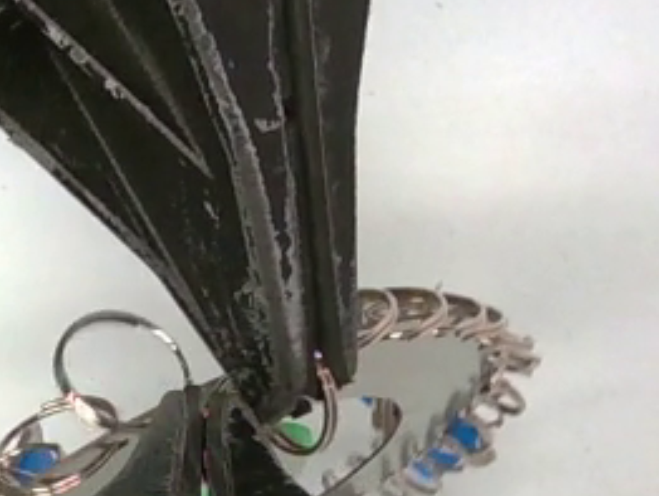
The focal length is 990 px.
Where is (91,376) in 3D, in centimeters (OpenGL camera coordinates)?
(-8.0, -4.3, -32.2)

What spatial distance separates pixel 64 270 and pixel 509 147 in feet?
0.588

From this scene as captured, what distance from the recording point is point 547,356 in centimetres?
36.0

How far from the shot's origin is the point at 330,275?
13.9 cm

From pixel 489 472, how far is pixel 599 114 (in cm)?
16.1

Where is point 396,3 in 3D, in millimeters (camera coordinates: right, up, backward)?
(26, 101, -420)

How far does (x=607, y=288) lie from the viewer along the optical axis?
0.378 m

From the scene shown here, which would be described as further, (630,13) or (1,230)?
(630,13)

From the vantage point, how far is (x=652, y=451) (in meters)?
0.351

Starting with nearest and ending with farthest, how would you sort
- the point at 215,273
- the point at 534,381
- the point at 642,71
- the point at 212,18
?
the point at 212,18
the point at 215,273
the point at 534,381
the point at 642,71

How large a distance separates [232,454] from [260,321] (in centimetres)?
2.8

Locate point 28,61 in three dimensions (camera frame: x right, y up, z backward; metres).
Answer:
(-0.047, 0.029, -0.152)

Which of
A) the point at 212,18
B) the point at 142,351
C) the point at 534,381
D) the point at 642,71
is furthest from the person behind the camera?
the point at 642,71

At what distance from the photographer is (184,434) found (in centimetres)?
12.1

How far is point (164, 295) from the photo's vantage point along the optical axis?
34.0cm

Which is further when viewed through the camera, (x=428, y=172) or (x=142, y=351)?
(x=428, y=172)

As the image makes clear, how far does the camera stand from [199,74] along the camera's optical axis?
0.121 meters

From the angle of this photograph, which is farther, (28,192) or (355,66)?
(28,192)

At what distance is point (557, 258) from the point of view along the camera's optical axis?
38.0cm

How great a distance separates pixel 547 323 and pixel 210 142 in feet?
0.843

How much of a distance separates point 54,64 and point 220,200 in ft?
0.137

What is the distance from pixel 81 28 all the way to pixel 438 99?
0.279 m

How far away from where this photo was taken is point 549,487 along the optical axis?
338mm
